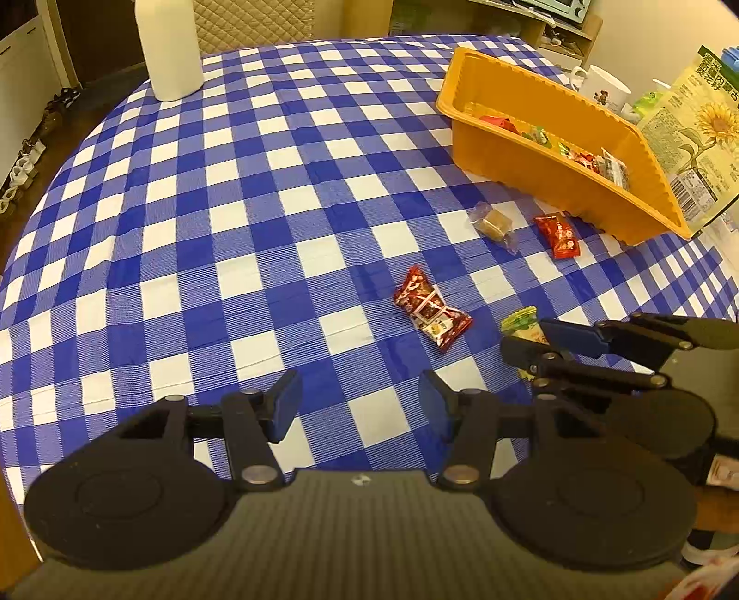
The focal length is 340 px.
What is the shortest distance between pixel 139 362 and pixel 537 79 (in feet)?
1.608

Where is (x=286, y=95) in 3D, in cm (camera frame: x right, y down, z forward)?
(-8.3, -21.9, 33.3)

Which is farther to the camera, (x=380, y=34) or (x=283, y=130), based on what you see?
(x=380, y=34)

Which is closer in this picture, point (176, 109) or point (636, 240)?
point (636, 240)

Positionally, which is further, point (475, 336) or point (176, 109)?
point (176, 109)

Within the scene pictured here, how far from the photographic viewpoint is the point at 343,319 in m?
0.209

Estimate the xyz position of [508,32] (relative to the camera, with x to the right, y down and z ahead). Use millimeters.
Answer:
(558, -977, 931)

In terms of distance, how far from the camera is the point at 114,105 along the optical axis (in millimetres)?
1612

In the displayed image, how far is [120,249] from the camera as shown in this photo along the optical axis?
0.213 m

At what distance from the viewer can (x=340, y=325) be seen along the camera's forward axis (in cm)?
20.7

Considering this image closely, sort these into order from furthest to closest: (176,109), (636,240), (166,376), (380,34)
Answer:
(380,34)
(176,109)
(636,240)
(166,376)

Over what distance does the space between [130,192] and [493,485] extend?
0.324m

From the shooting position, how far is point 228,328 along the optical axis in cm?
19.8

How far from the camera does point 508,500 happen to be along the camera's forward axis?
0.161 feet

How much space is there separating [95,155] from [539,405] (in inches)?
17.08

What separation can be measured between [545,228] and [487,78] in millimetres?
226

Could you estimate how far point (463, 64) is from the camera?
12.08 inches

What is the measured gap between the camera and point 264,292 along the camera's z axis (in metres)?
0.212

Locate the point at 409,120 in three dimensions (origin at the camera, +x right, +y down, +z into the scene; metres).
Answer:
(0.052, -0.180, 0.328)

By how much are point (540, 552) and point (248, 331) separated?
0.189m

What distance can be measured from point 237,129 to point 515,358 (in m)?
0.312

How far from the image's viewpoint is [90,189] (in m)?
0.249

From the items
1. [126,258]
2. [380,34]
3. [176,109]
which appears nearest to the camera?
[126,258]
